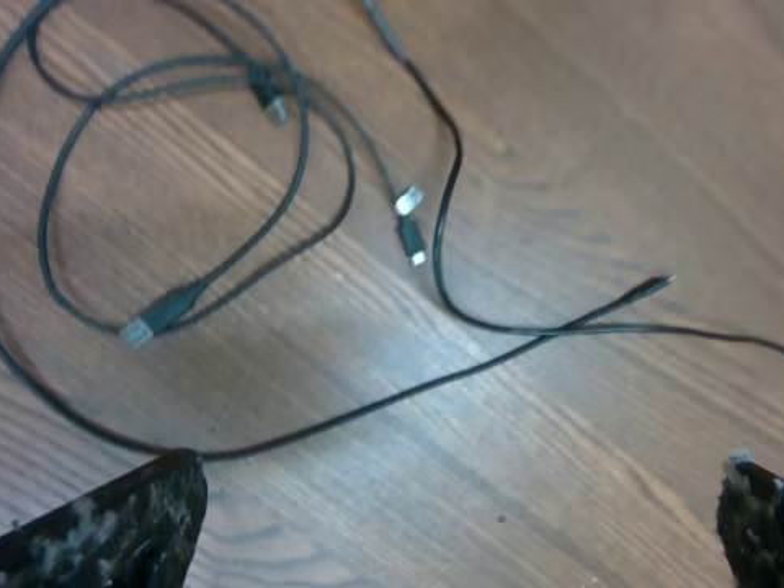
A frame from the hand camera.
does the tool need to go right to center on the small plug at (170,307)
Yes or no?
No.

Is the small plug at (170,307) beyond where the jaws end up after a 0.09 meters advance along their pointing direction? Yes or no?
Yes.

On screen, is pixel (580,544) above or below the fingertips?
Below.

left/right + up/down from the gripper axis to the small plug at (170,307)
Left: 0.164 meters / down: 0.062 meters.

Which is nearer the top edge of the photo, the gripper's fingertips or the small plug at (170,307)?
The small plug at (170,307).

